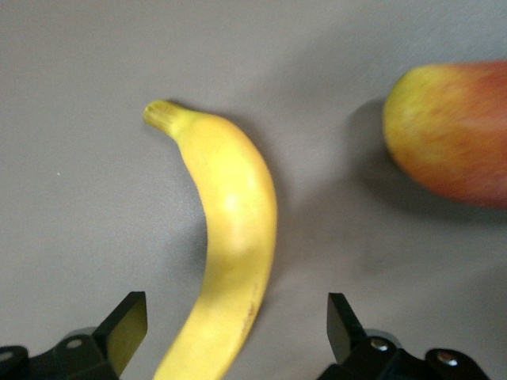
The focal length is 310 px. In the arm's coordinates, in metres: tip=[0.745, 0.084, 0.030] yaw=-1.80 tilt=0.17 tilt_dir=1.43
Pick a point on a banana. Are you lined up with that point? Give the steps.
Banana: pixel (230, 262)
Spot straight below the gripper: (236, 309)
Offset right in the picture ≈ 0.000 m
Offset up in the picture ≈ 0.029 m
Picture right, in the arm's axes = (cos(yaw), sin(yaw)) = (cos(-1.80), sin(-1.80)) = (-0.227, -0.974)
Picture up, in the arm's axes = (-sin(yaw), cos(yaw)) = (0.974, -0.227)
Move = offset right × picture right + offset up × picture up = 0.000 × (-0.227, -0.974) + 0.029 × (0.974, -0.227) = (0.028, -0.007) m
Goal = tip + move = (0.745, 0.084) + (0.028, -0.007) = (0.773, 0.077) m
Length of the move = √(0.028² + (-0.007)²) = 0.029 m
Lined up (within 0.02 m)? 0.029 ≥ 0.02, so no
